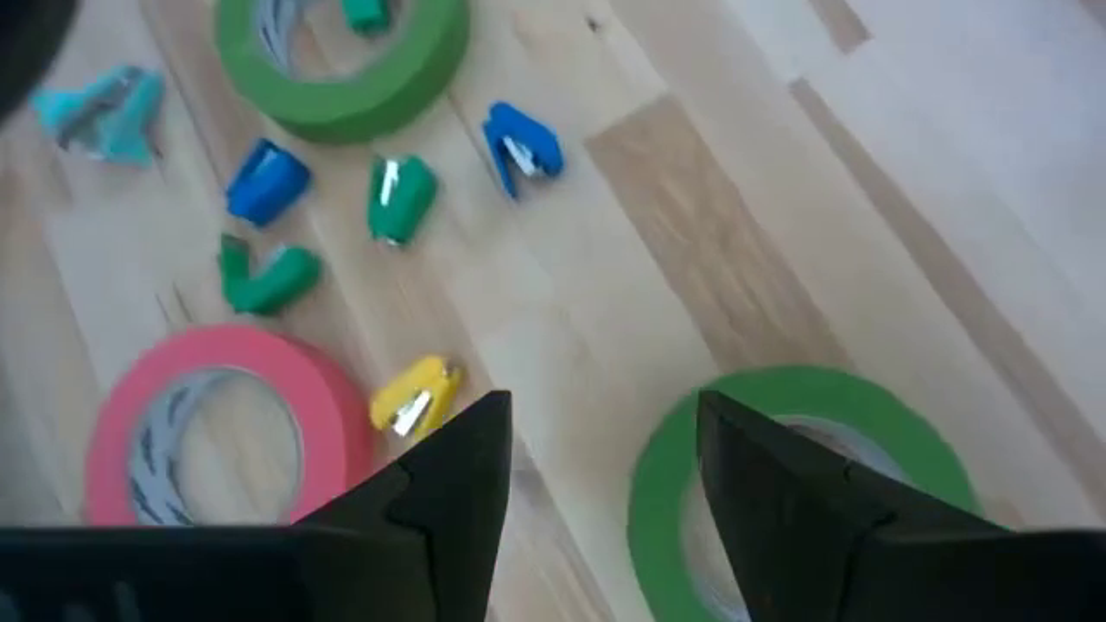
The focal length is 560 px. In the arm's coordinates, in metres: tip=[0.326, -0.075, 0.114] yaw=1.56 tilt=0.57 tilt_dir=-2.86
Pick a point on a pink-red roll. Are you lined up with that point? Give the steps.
Pink-red roll: at (211, 429)
Where the gripper would land: (637, 420)
Offset right in the picture ≈ -0.196 m
Offset up in the picture ≈ -0.004 m
Picture right, in the arm's axes = (cos(yaw), sin(yaw)) = (cos(1.56), sin(1.56)) = (0.011, 1.000)
Picture up, in the arm's axes = (-sin(yaw), cos(yaw)) = (-1.000, 0.011)
Move = offset right * picture right + offset up * picture up = -0.196 * (0.011, 1.000) + (-0.004) * (-1.000, 0.011) = (0.002, -0.196) m
New position = tip + move = (0.326, -0.075) + (0.002, -0.196) = (0.328, -0.271) m
Distance to move = sqrt(0.002^2 + (-0.196)^2) = 0.196 m
Lined up (within 0.02 m)? 0.196 >= 0.02, so no
